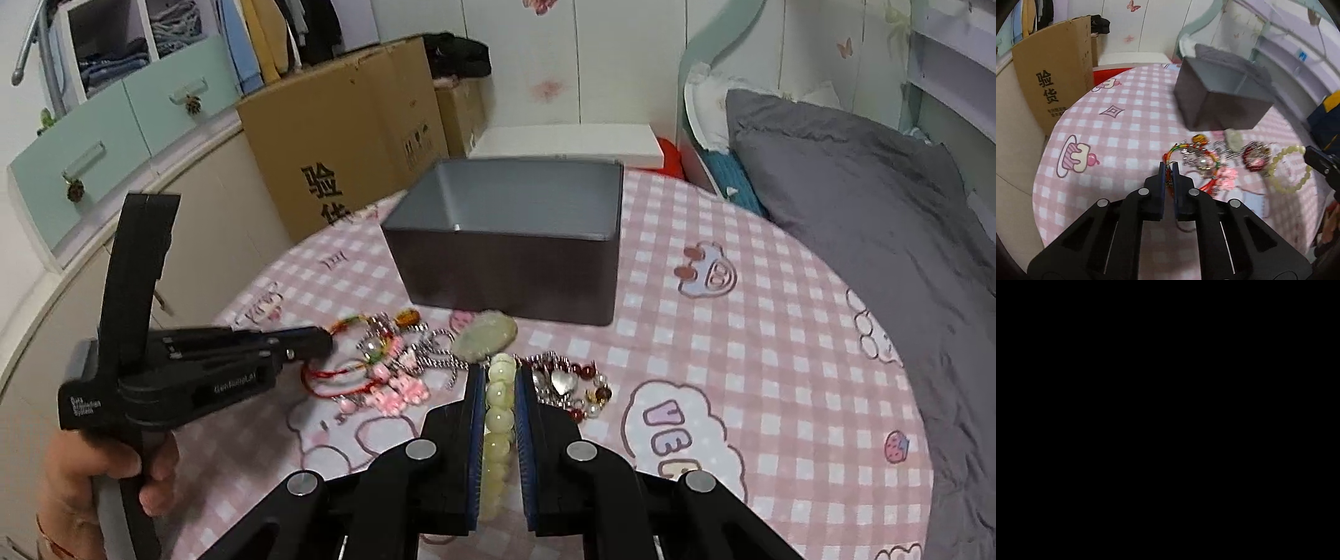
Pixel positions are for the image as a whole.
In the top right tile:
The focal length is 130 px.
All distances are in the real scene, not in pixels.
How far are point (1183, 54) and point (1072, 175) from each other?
1.27m

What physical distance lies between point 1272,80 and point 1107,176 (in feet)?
6.46

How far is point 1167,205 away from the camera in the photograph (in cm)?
11.2

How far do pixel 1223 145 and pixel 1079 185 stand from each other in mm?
182

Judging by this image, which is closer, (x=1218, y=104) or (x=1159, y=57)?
(x=1218, y=104)

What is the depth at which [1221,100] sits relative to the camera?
0.455 ft

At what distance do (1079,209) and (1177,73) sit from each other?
29.3 cm

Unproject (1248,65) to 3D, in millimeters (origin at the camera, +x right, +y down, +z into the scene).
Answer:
(862, -728, 1121)

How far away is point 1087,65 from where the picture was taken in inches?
23.98

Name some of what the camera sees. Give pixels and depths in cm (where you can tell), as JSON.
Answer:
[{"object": "grey open box", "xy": [1219, 101], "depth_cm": 14.0}, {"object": "pink checked tablecloth", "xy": [1129, 133], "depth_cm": 15.4}, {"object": "cardboard box", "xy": [1051, 84]}]

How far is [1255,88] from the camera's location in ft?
0.66

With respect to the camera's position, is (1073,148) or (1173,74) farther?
(1173,74)

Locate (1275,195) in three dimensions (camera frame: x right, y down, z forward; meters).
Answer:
(0.160, 0.095, 0.135)

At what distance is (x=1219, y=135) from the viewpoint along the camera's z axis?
183mm

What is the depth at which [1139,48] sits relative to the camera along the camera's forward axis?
3.647 ft

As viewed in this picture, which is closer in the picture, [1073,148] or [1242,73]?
[1073,148]

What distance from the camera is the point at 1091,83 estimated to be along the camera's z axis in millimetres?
752

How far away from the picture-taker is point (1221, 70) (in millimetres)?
207
